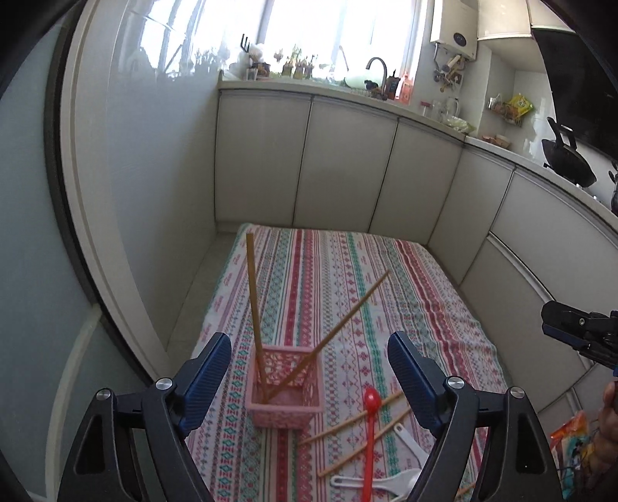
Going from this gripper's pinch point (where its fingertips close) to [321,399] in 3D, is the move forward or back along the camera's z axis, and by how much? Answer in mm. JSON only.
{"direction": "forward", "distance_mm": 82}

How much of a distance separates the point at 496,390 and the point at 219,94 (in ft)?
4.378

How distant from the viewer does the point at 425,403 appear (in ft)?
0.226

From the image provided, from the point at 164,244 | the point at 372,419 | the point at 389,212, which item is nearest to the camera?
the point at 372,419

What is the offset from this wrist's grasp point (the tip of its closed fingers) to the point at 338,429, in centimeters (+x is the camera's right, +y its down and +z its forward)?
(3.8, 18.1, 14.1)

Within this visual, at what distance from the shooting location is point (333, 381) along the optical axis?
0.333m

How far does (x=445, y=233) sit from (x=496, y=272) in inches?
16.76

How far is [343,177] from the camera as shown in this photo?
104.6 centimetres

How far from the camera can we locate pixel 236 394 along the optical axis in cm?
28.9

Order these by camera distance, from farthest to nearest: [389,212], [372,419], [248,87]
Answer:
[389,212], [248,87], [372,419]

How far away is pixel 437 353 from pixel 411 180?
0.943m

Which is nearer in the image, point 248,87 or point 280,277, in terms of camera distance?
point 280,277

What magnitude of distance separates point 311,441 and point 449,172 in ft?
4.272

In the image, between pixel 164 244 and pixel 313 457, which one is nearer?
pixel 313 457

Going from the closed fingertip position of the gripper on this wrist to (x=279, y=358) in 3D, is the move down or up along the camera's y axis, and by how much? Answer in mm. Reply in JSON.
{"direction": "down", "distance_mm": 65}

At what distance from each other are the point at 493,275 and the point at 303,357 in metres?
0.949

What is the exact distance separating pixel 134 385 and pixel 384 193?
120.1 cm

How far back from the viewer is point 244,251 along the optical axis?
557 millimetres

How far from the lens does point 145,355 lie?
0.998ft

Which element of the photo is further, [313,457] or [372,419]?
[372,419]

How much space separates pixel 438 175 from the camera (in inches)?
41.01

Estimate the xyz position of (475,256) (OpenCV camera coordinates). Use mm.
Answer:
(764, -68, 911)

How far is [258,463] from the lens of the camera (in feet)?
0.715

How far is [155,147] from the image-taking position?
444mm

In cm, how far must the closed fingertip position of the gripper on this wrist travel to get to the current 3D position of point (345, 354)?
27.2

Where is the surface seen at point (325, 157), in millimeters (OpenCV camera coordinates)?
(66, -510, 982)

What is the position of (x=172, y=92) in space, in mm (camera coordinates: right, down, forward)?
(-370, -480, 420)
